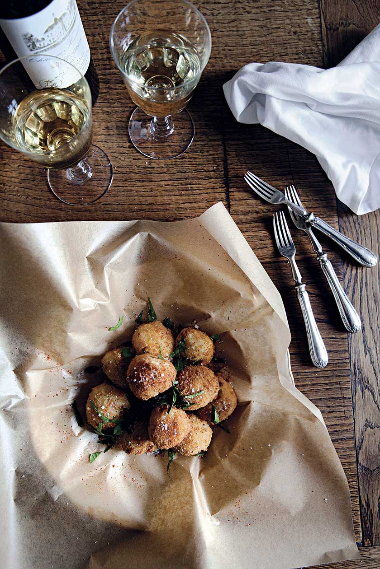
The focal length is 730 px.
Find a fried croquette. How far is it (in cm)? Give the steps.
Location: (149, 375)
Opposite edges: (127, 379), (176, 372)
Size in the image = sqrt((176 - 127)^2 + (379 - 372)^2) = 49 px
Physical size: about 4.9 cm
Depth = focal length * physical size / size in the image = 730 * 4.9 / 49 = 73.0 cm
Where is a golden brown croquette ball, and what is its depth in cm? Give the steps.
Location: (220, 402)
Opposite edges: (208, 420), (231, 385)
Size in the image = sqrt((231 - 208)^2 + (420 - 385)^2) = 42 px
Physical size: about 4.3 cm
Depth = focal length * physical size / size in the image = 730 * 4.3 / 42 = 74.7 cm
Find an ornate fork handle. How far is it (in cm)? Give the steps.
Location: (311, 329)
Opposite edges: (299, 284), (322, 367)
Size in the image = sqrt((322 - 299)^2 + (367 - 284)^2) = 86 px
Physical size: about 9.0 cm
Depth = focal length * physical size / size in the image = 730 * 9.0 / 86 = 76.4 cm
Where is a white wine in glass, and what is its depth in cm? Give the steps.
Location: (53, 127)
Opposite edges: (26, 96), (81, 160)
Size in the image = sqrt((81 - 26)^2 + (160 - 96)^2) = 84 px
Physical size: about 8.3 cm
Depth = focal length * physical size / size in the image = 730 * 8.3 / 84 = 72.1 cm
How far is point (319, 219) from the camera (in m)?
0.780
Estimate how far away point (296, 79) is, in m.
0.761
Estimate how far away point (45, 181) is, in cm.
78.0
